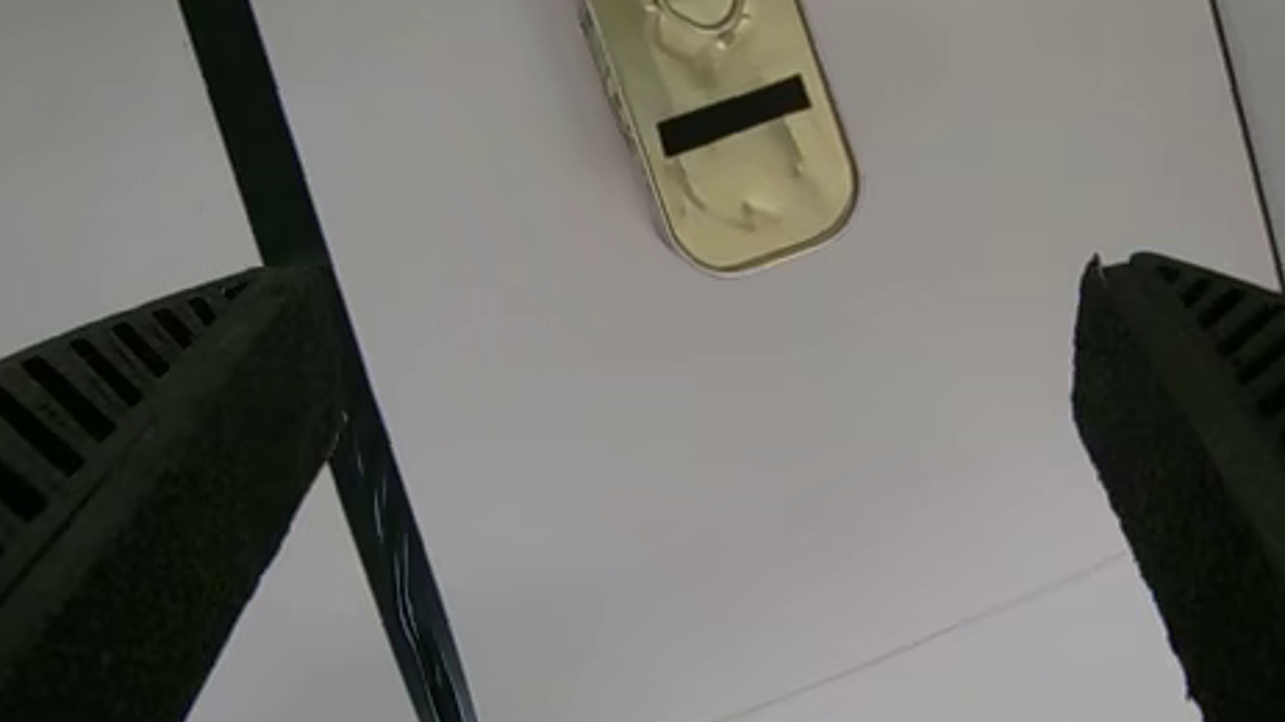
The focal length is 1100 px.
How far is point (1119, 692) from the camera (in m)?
0.374
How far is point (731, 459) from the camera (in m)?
0.344
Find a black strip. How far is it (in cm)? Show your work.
Pixel: (734, 118)
Edges: (664, 141), (805, 91)
Apparent size = sqrt((805 - 664)^2 + (141 - 91)^2) = 150 px
Actual size: about 4.1 cm
Distance = focal length * actual size / apparent size = 1100 * 4.1 / 150 = 30.1 cm
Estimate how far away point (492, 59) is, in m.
0.327
